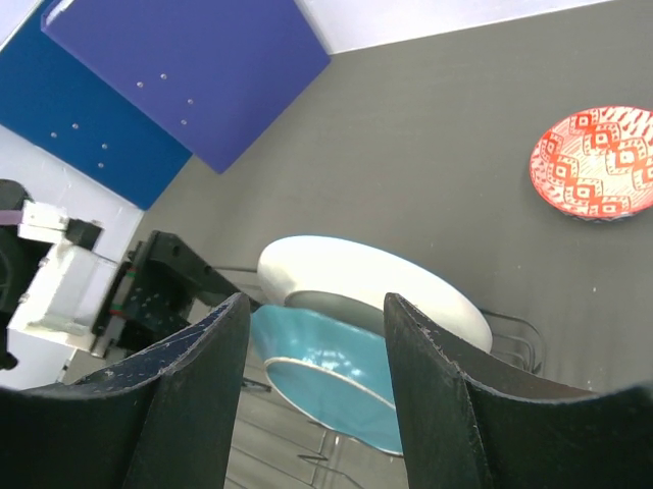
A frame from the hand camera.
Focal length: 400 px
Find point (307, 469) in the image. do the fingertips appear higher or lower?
Higher.
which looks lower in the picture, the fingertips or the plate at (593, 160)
The fingertips.
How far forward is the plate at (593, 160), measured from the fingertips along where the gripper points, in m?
0.243 m.
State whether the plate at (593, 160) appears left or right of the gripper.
Right.
